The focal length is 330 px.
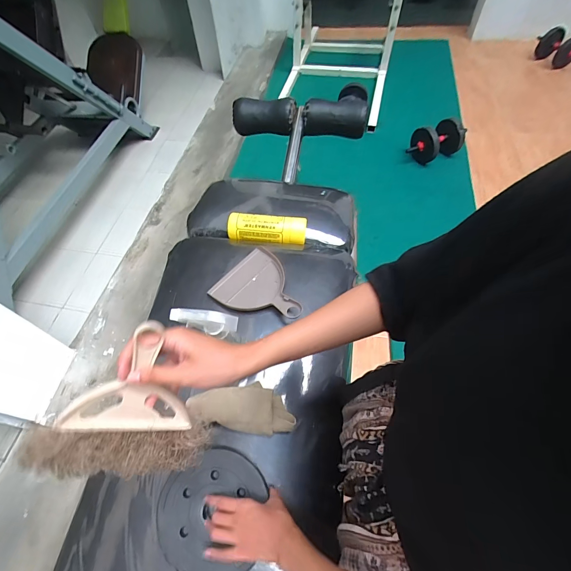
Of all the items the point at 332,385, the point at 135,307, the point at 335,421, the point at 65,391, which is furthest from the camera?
the point at 135,307

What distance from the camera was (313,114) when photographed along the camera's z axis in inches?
46.61

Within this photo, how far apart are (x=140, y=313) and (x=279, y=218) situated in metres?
0.928

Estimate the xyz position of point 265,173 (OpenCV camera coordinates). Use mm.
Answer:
(-103, -531, 1543)

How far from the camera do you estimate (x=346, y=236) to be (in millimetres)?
868

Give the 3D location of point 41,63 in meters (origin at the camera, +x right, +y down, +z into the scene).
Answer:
(-1.213, -1.100, 1.525)

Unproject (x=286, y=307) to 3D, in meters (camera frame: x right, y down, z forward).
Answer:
(-0.001, 0.045, 0.658)

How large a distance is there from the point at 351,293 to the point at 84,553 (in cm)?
60.0

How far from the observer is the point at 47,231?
210.4cm

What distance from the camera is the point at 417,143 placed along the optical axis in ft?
5.722

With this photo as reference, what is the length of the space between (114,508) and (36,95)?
259.1 cm

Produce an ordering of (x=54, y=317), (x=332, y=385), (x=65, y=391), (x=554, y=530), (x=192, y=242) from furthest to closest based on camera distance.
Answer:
(x=54, y=317) > (x=65, y=391) > (x=192, y=242) > (x=332, y=385) > (x=554, y=530)

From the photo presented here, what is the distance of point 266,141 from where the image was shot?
4.354 ft

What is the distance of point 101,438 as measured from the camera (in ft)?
1.020

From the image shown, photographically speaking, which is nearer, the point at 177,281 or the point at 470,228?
the point at 470,228

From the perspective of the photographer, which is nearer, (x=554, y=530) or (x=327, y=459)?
(x=554, y=530)

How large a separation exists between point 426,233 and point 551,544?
187.3cm

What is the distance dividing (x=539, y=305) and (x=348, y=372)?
0.441 metres

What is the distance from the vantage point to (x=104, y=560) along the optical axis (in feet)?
1.602

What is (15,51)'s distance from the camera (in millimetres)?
1438

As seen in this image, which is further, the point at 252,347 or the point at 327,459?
the point at 327,459

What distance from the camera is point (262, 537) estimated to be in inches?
16.44

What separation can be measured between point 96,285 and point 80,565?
161.9 cm
